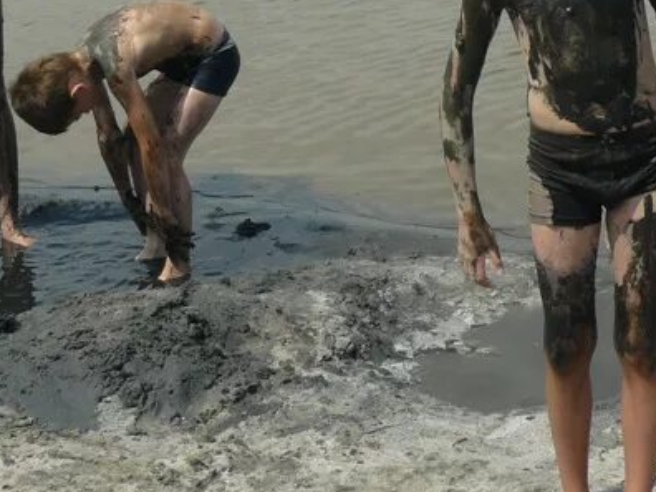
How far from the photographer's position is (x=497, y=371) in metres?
4.77

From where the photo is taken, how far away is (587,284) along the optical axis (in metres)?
3.32

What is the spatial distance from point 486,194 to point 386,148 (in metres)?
0.87

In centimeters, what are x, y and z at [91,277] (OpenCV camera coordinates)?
(-93, 12, 575)

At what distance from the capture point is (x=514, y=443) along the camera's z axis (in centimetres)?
422

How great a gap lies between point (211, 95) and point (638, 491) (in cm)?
279

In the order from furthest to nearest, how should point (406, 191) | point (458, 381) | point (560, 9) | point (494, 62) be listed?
point (494, 62) → point (406, 191) → point (458, 381) → point (560, 9)

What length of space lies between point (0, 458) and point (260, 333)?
3.34 ft

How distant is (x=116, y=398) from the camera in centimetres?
465

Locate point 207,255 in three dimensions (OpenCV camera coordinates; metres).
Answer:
(-0.49, 0.04, 5.90)

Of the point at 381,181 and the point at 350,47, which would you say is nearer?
the point at 381,181

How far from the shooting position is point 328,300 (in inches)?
206

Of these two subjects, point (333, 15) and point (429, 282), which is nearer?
point (429, 282)

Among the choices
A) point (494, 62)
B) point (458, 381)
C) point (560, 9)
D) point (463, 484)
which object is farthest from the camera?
point (494, 62)

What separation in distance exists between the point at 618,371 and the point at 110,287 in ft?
6.57

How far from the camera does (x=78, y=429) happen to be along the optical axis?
4.50 meters

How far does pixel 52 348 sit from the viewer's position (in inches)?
193

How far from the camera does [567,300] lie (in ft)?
10.9

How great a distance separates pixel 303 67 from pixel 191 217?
2.94 meters

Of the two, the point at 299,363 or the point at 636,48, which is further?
the point at 299,363

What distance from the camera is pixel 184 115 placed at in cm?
569

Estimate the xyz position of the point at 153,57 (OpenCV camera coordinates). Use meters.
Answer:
(-0.65, -0.70, 5.34)

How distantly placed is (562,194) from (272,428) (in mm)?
1482
